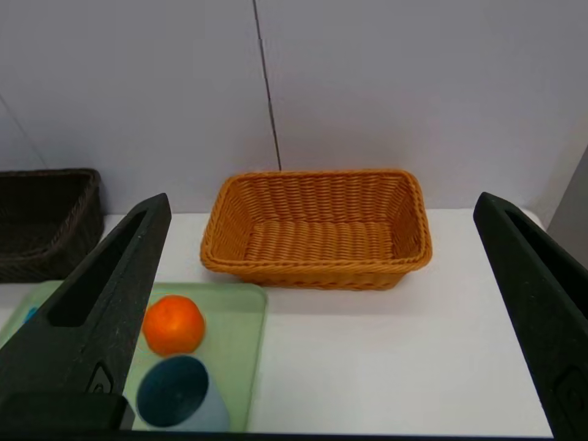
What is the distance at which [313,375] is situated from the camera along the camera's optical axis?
466 mm

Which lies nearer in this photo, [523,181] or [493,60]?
[493,60]

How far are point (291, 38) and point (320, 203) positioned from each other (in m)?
0.242

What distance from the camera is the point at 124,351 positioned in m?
0.084

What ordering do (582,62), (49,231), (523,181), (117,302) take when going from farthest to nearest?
(49,231) > (523,181) > (582,62) > (117,302)

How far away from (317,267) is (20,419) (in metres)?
0.421

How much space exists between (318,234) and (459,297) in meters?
0.218

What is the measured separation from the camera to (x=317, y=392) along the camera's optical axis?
0.451 metres

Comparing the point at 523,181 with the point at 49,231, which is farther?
the point at 49,231

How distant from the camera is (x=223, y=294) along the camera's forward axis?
1.831ft

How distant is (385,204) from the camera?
61.0 cm

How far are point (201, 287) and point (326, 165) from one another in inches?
10.25

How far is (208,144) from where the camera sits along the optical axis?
603 mm

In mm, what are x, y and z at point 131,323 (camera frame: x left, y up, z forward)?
(36, -23, 88)

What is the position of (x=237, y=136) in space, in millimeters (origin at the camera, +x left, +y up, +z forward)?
(84, 124, 590)

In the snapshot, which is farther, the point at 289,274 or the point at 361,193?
the point at 361,193

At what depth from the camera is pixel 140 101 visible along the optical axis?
56.2cm

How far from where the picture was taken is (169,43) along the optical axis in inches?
19.69

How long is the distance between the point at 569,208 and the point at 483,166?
0.238 metres

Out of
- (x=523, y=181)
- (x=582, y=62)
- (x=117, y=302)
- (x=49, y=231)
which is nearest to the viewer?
(x=117, y=302)

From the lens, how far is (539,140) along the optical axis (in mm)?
554

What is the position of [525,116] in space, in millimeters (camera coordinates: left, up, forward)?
(-307, 139, 531)
